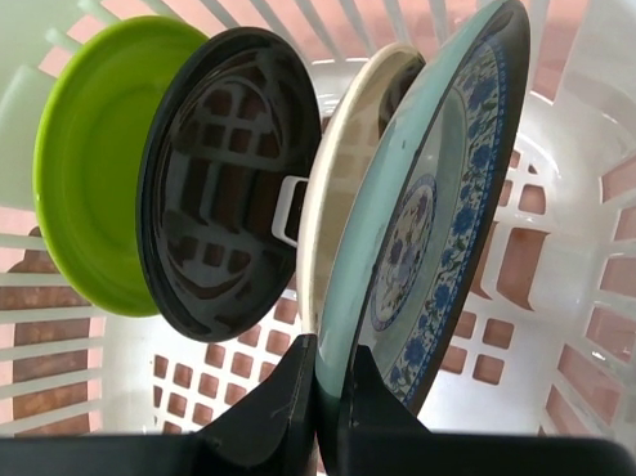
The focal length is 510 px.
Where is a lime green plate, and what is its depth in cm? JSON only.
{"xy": [107, 93], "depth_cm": 22.7}
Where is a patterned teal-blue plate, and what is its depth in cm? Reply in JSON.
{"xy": [422, 212], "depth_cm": 17.8}
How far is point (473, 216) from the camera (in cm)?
20.6
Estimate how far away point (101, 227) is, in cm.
24.4
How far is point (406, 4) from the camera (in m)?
0.227
